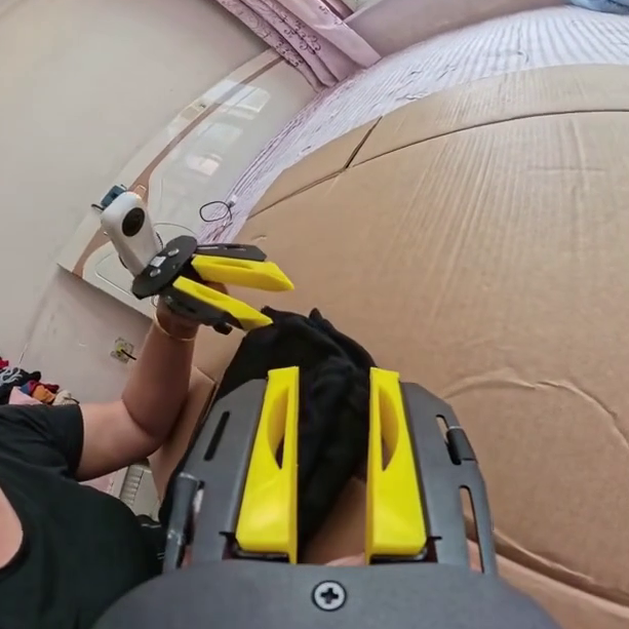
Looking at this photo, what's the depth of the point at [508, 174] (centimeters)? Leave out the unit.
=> 25.4
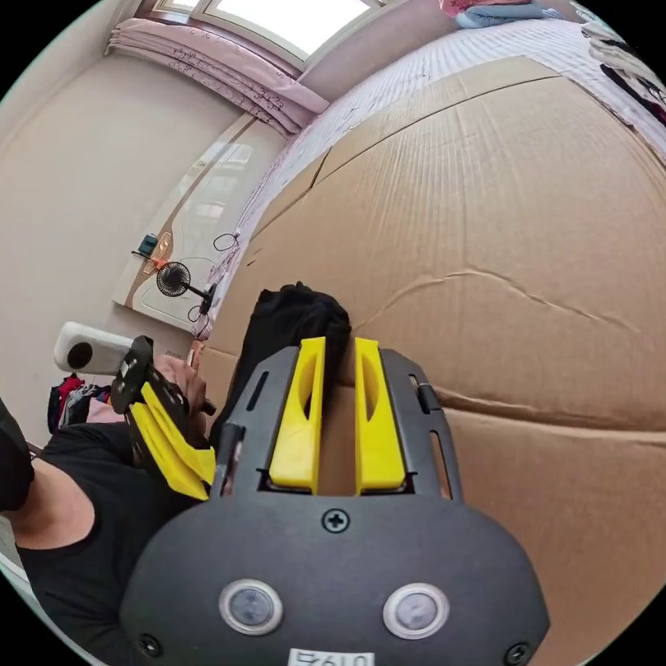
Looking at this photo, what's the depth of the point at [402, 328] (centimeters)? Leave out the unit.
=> 18.9
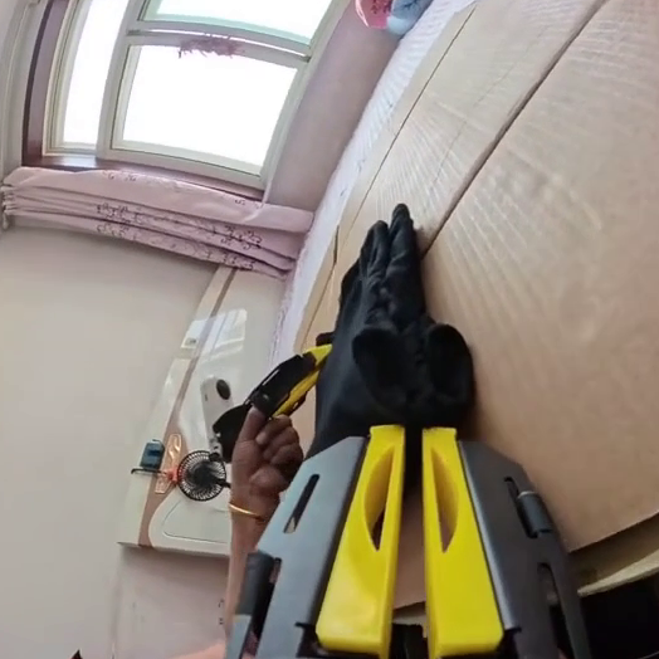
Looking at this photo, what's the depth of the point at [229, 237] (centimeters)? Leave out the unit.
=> 264.0
